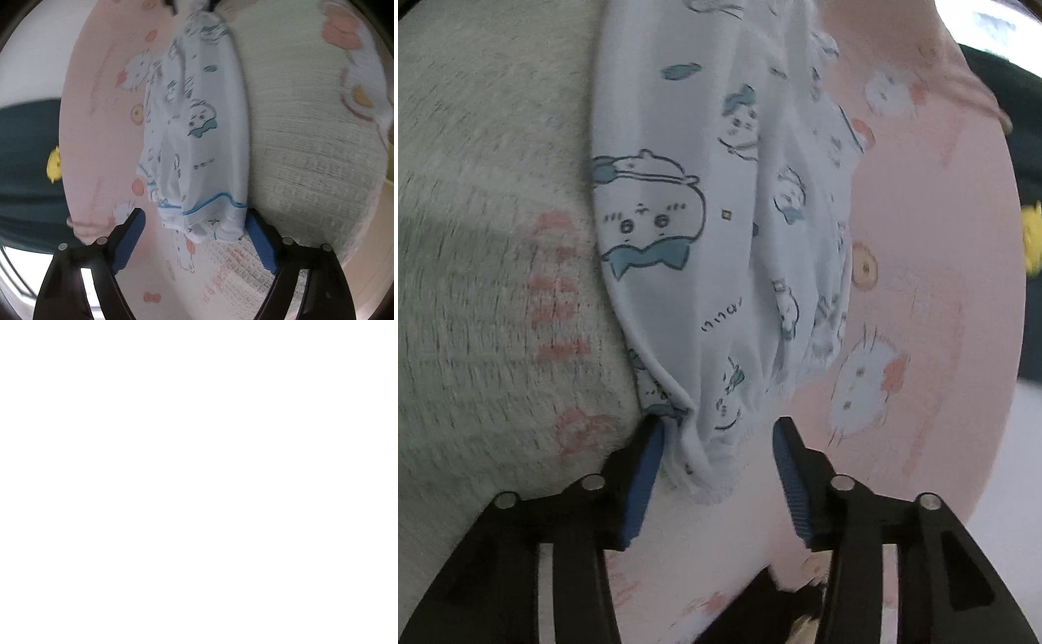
Of point <214, 177> and point <254, 232>, the lower depth value goes to point <254, 232>.
The camera is separated from point <216, 113> by 10.8 centimetres.
Point <254, 88> has a depth from the camera of 9.7 centimetres.
The estimated depth of point <239, 228> from the camera is 10.8 centimetres.
By my estimate, point <204, 95> is 10.7 centimetres from the camera.
The estimated distance from point <216, 113> to point <239, 228> is 9.0 centimetres.
Looking through the camera, point <258, 248> is about 7.8 centimetres away.
